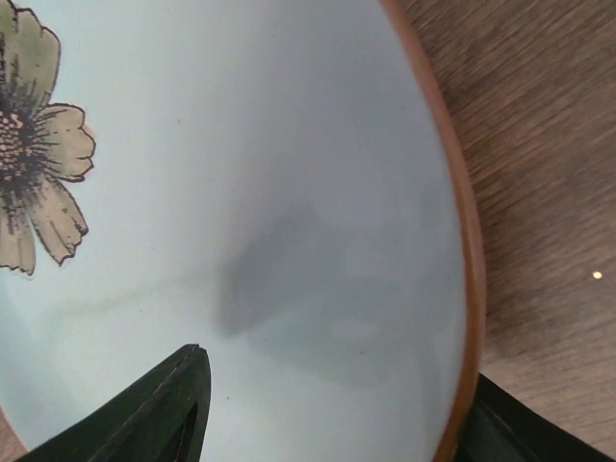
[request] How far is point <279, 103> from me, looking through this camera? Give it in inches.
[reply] 4.1 in
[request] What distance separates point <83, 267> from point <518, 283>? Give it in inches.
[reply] 5.6 in
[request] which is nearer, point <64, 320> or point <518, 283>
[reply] point <518, 283>
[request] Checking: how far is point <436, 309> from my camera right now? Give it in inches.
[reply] 3.7 in
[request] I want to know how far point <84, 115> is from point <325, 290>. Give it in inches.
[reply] 3.9 in
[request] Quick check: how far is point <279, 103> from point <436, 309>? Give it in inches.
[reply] 2.7 in
